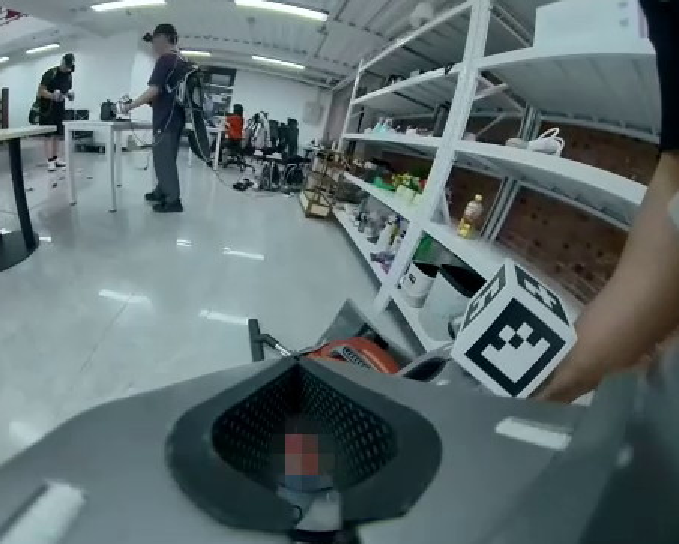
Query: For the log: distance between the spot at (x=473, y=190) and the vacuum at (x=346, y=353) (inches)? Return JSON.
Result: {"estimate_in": 64.5}
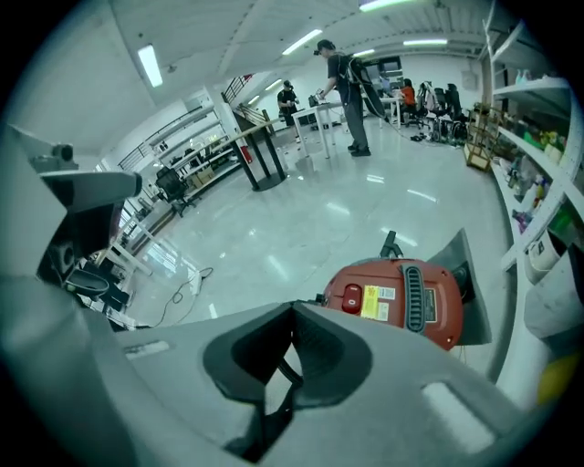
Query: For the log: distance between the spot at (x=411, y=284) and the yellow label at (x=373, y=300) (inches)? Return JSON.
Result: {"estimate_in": 2.8}
